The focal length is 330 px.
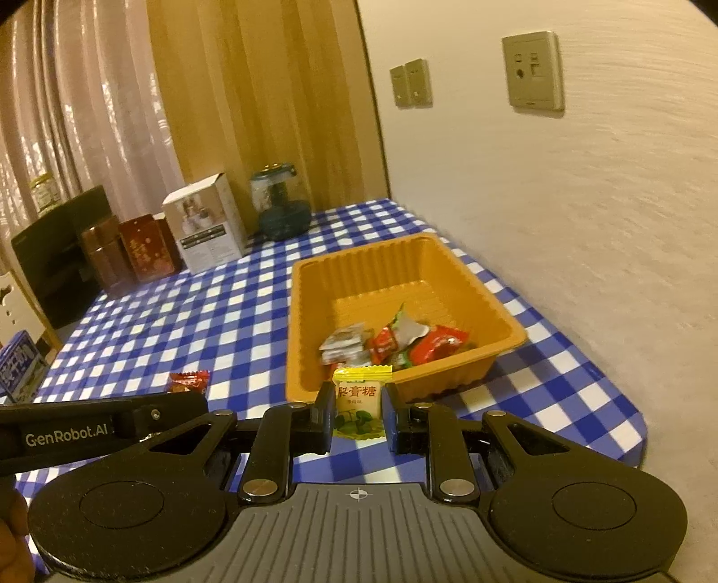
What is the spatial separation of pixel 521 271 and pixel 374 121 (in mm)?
574

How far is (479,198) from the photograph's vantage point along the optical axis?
0.459 m

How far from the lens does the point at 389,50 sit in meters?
0.542

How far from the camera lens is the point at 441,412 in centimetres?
9.0

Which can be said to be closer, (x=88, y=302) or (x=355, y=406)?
(x=355, y=406)

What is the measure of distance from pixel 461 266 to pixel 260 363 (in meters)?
0.277

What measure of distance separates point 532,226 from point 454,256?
0.356 feet

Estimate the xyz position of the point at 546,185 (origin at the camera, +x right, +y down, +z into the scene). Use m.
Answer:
(0.206, -0.137, 0.308)

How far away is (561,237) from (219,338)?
47.5 centimetres

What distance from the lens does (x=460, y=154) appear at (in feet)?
1.521

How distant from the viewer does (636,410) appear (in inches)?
9.25

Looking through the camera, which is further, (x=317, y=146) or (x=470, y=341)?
(x=317, y=146)

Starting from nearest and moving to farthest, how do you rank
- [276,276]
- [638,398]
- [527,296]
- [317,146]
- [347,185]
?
[638,398], [527,296], [276,276], [317,146], [347,185]

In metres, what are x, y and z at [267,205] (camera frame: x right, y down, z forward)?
(-0.196, -0.228, 0.688)

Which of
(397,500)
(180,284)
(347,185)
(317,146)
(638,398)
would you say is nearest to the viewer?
(397,500)

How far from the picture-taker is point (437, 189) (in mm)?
589

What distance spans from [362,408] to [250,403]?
25.9cm

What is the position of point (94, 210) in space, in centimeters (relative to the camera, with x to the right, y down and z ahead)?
(-88.9, -33.8, 84.2)

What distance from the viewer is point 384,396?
12.6cm

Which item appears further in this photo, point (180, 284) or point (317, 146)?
point (317, 146)

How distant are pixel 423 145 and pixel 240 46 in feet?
1.639

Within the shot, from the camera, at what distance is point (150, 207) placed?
143.8 cm

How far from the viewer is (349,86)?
2.266ft
